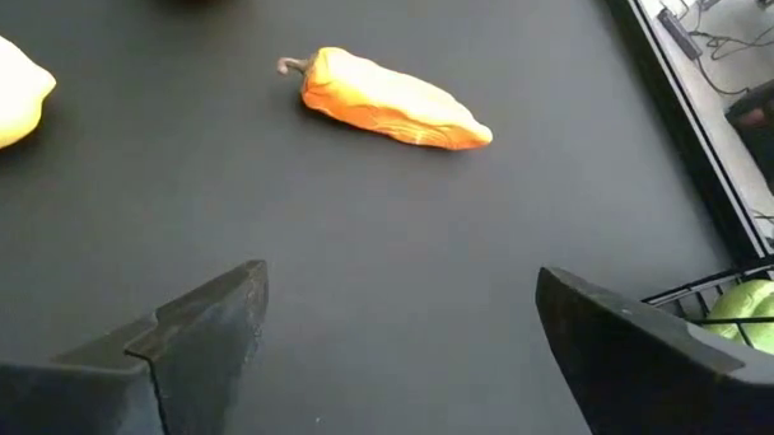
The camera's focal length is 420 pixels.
| lateral and vertical TCP move to the yellow lemon near 5,84 | Left 0.164m and up 0.044m. |
| fingertip-to-pepper distance | 0.154m. |
| gripper advance to level with the yellow lemon near 5,84 | 0.084m. |
